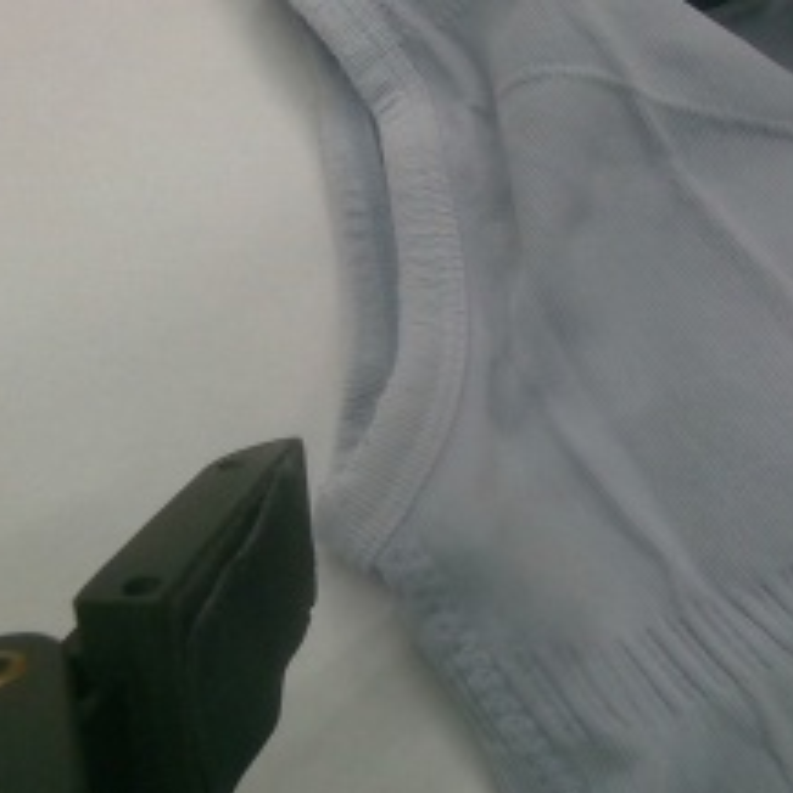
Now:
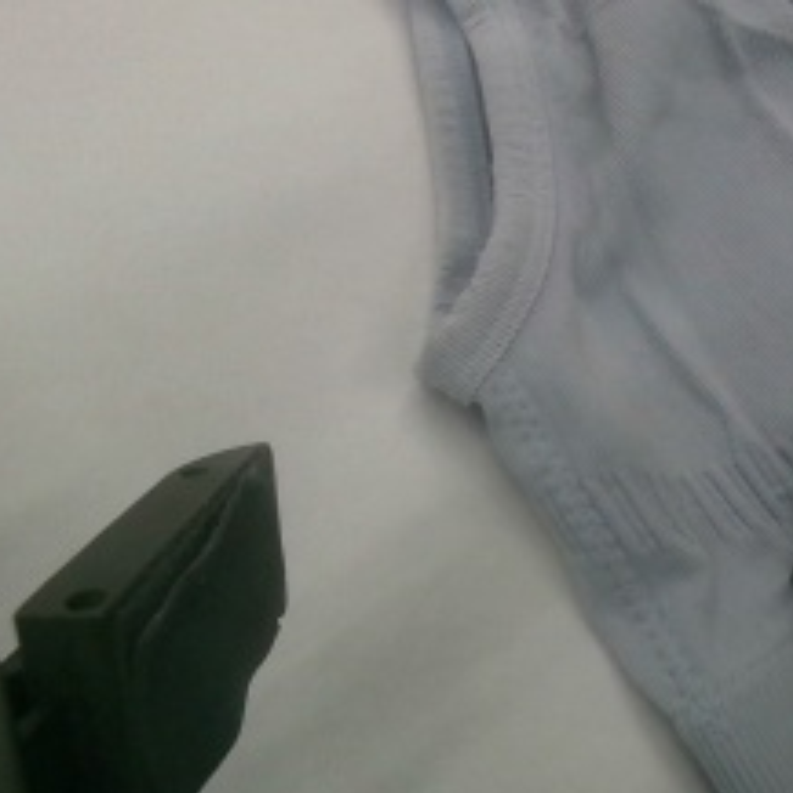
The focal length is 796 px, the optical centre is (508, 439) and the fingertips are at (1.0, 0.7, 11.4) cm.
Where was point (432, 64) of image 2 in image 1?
[340, 164]
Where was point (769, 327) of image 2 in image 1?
[711, 456]
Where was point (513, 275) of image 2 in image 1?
[416, 421]
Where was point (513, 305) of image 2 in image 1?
[415, 457]
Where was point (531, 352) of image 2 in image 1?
[437, 511]
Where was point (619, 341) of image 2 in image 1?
[543, 482]
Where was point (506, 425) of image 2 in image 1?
[410, 597]
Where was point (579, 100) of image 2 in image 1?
[493, 200]
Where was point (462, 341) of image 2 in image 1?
[357, 503]
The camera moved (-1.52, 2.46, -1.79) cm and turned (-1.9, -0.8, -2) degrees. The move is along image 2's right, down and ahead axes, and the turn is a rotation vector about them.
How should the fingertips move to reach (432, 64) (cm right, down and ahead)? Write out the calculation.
Same point in image 1: (340, 164)
Lens distortion: small
Without the rotation = (340, 164) rotated by (1.9, 0.8, 2) degrees = (360, 129)
Disparity in x = 360 - 432 = -72 px
Pixels from centre = 360 - 508 = -148 px
Depth = (focal length × move right - pixels from centre × move ahead) / disparity = (796 × (-1.52) - (-148) × (-1.79)) / (-72) = (-1209.92 - 264.92) / (-72) = -1474.84 / (-72) = 20.5 cm
Right of the camera = (x - centre x) × depth / focal length = (432 - 508) × 20.5 / 796 = -2.0 cm
Down from the camera = (y - centre y) × depth / focal length = (64 - 439) × 20.5 / 796 = -9.7 cm
From the fingertips = (right, down, depth) - fingertips = (-2.0, -9.7, 20.5) - (1.0, 0.7, 11.4) = (-3.0, -10.4, 9.1) cm
If I closed now, would that point be between the fingertips? no
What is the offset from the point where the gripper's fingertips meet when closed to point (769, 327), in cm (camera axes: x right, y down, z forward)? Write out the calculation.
Same point in image 1: (711, 456)
Lens distortion: small
Without the rotation = (711, 456) rotated by (1.9, 0.8, 2) degrees = (723, 437)
Disparity in y = 437 - 327 = 110 px
Pixels from centre = 437 - 439 = -2 px
Depth = (focal length × move down - pixels from centre × move ahead) / disparity = (796 × 2.46 - (-2) × (-1.79)) / 110 = (1958.16 - 3.58) / 110 = 1954.58 / 110 = 17.8 cm
Right of the camera = (x - centre x) × depth / focal length = (769 - 508) × 17.8 / 796 = 5.8 cm
Down from the camera = (y - centre y) × depth / focal length = (327 - 439) × 17.8 / 796 = -2.5 cm
From the fingertips = (right, down, depth) - fingertips = (5.8, -2.5, 17.8) - (1.0, 0.7, 11.4) = (4.8, -3.2, 6.4) cm
If I closed now, would that point be between the fingertips? no
